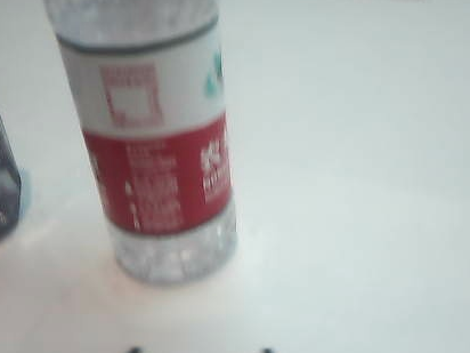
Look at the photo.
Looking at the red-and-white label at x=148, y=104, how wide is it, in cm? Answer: My estimate is 5.6 cm.
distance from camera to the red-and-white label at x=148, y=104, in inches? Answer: Approximately 7.4 in.
